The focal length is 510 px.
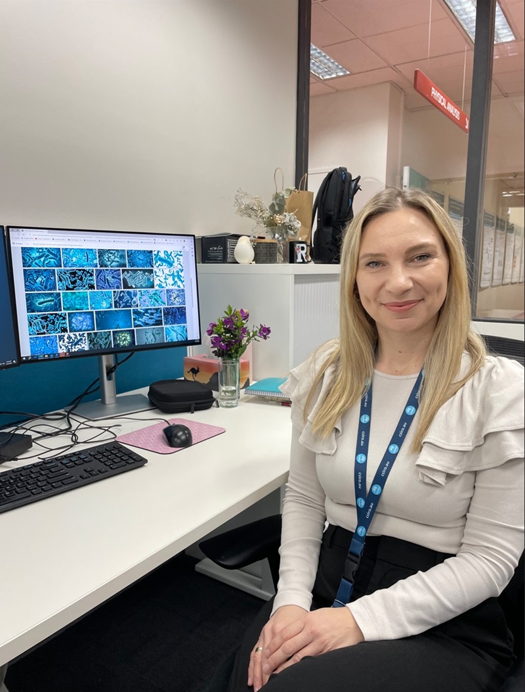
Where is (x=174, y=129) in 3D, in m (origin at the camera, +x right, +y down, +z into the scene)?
(-0.36, -0.88, 2.06)

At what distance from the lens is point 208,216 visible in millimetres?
2258

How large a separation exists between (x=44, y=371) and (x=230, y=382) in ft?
1.96

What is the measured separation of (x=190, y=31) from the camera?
209 centimetres

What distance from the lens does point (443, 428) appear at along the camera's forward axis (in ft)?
3.04

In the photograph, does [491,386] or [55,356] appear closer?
[491,386]

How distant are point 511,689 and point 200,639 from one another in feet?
3.80

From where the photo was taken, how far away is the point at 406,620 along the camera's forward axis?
2.86ft

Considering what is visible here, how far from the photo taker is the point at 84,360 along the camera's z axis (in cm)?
175

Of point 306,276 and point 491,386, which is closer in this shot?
point 491,386

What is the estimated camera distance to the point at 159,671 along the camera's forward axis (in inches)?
60.8

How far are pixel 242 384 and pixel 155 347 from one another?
37 centimetres

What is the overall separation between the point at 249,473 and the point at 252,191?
170cm

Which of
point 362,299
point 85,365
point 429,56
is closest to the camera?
point 362,299

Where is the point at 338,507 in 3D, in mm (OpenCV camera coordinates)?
(158, 333, 1048)

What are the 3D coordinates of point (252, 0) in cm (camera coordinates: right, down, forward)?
(-5, -164, 242)

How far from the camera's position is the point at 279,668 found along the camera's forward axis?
34.9 inches

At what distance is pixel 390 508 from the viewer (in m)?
0.96

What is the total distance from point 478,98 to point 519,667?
2.59 metres

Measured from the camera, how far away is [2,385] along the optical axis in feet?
4.98

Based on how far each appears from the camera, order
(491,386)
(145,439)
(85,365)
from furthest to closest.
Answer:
(85,365) → (145,439) → (491,386)

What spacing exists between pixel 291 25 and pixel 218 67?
29.9 inches

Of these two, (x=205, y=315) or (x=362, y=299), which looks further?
(x=205, y=315)
